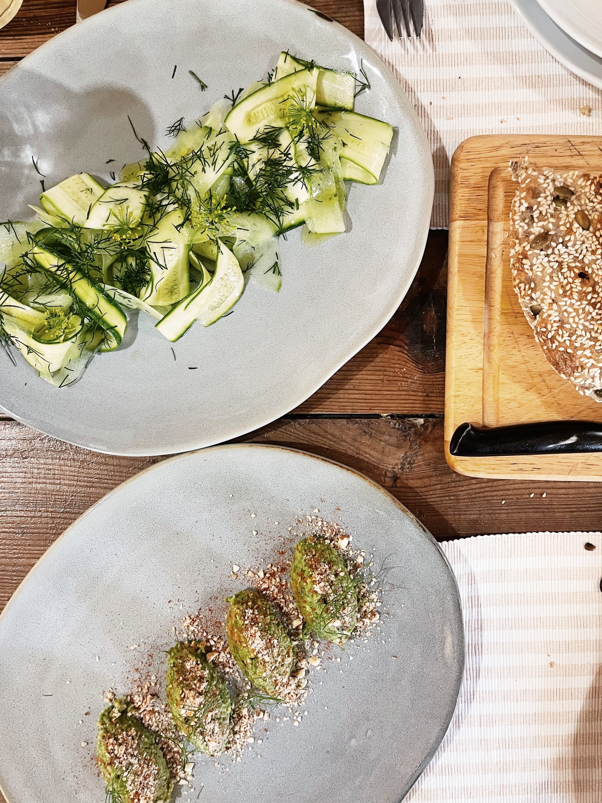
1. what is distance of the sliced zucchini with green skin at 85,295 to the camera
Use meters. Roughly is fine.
0.44 m
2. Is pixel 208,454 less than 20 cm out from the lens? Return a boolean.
False
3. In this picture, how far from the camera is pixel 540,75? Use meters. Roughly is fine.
0.47 m
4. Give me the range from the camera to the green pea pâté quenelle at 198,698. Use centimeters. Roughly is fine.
46 cm
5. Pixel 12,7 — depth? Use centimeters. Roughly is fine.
46 cm
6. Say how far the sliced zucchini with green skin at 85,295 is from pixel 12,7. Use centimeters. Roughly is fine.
18 cm
